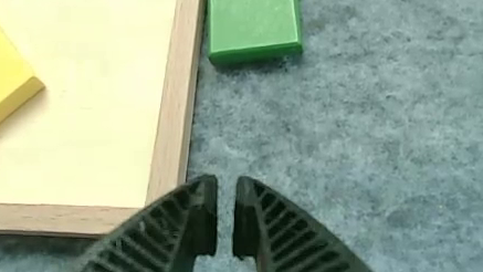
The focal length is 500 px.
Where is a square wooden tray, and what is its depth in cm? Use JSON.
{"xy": [106, 22], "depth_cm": 20.7}
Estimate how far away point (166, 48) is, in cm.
19.6
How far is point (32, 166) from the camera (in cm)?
18.5
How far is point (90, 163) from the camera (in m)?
0.181
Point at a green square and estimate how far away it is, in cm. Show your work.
Pixel: (253, 11)
Edges: (209, 24), (299, 12)
Span in the image = sqrt((299 - 209)^2 + (24 - 12)^2) = 91 px
Physical span: about 3.4 cm
Depth = focal length * physical span / span in the image = 500 * 3.4 / 91 = 18.7 cm
